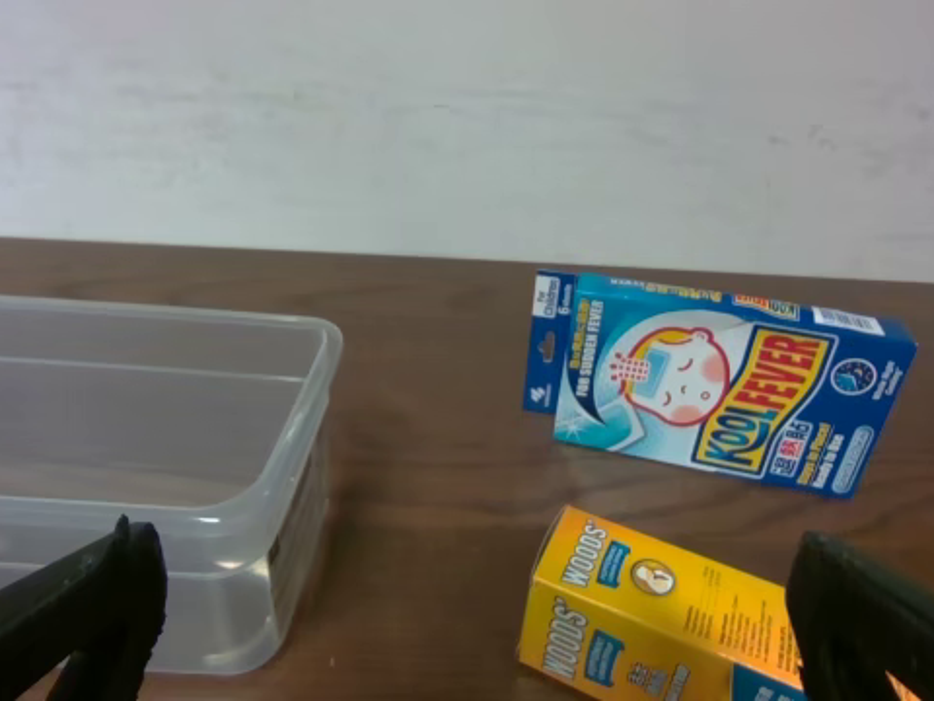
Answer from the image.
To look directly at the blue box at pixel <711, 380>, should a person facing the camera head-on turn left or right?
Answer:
left
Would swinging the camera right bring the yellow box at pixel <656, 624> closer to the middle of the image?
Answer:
yes
